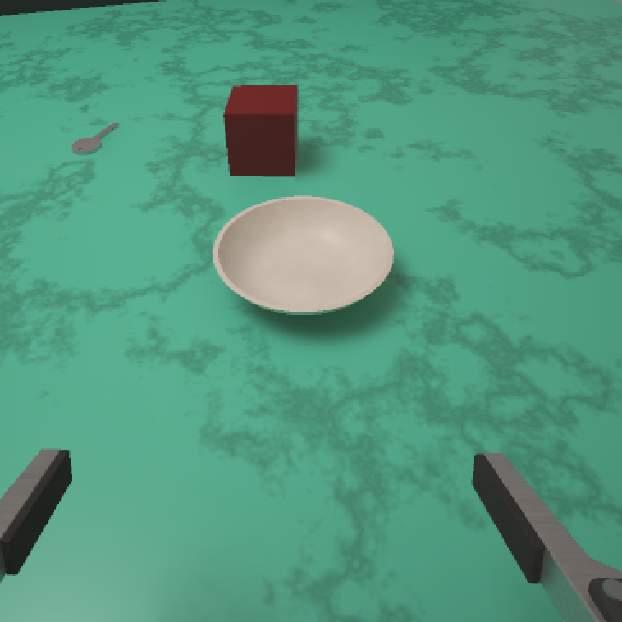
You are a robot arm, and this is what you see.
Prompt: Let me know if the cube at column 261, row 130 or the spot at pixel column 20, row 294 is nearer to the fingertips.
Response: the spot at pixel column 20, row 294

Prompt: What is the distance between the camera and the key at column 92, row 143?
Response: around 43.3cm

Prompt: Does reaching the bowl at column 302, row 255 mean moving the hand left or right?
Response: right

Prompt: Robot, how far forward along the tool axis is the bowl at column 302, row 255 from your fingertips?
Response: around 18.3cm

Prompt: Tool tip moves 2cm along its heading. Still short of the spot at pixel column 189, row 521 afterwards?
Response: yes

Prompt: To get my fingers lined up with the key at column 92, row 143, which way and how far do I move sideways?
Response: 15.2cm left

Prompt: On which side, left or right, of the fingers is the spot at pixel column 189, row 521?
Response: left

